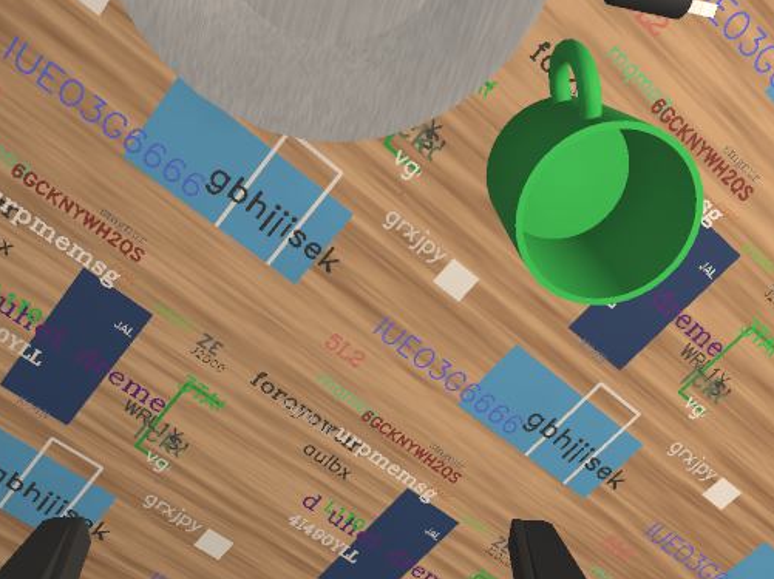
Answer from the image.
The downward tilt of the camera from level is 69 deg.
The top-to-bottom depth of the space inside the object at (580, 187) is 8.6 cm.
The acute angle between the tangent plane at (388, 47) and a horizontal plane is 19 deg.
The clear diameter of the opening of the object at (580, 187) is 7.9 cm.
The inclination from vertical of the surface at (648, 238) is 1 deg.
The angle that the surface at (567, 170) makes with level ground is 0 deg.
